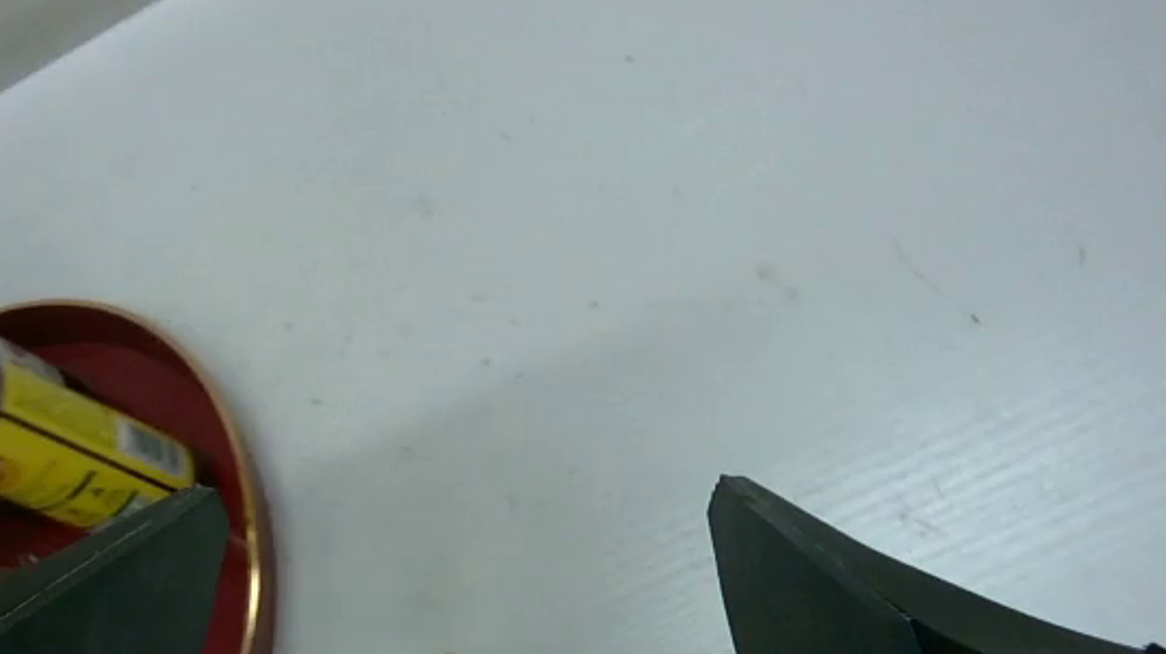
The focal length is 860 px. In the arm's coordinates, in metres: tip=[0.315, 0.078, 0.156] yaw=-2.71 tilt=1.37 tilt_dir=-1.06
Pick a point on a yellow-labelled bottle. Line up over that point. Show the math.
Yellow-labelled bottle: at (5, 432)
Spot straight below the gripper: (640, 642)
Offset right in the image ≈ -0.160 m
Offset up in the image ≈ 0.054 m
Image right, in the arm's axes = (cos(yaw), sin(yaw)) = (cos(-2.71), sin(-2.71)) = (-0.908, -0.418)
Image up, in the arm's axes = (-sin(yaw), cos(yaw)) = (0.418, -0.908)
Move = offset right * image right + offset up * image up = -0.160 * (-0.908, -0.418) + 0.054 * (0.418, -0.908) = (0.168, 0.018) m
New position = tip + move = (0.315, 0.078) + (0.168, 0.018) = (0.483, 0.096) m
Length of the move = sqrt(0.168^2 + 0.018^2) = 0.169 m
Already lined up (within 0.02 m)? 0.169 >= 0.02, so no
